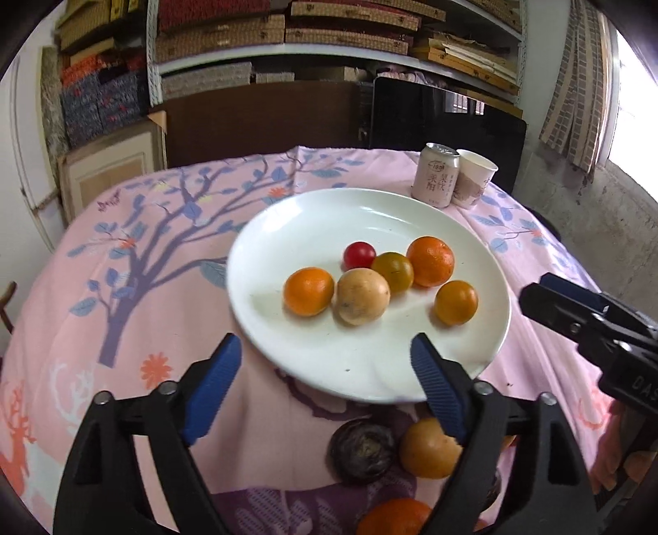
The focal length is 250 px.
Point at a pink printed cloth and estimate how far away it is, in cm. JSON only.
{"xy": [128, 301], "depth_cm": 19.9}
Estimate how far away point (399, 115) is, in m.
0.871
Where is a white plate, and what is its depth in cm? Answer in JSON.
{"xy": [364, 363], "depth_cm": 17.0}
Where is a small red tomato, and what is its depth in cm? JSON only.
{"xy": [360, 255], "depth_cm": 22.0}
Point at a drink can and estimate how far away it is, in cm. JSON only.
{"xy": [437, 171], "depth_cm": 31.8}
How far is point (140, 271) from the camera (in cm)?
22.8
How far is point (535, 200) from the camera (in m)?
1.084
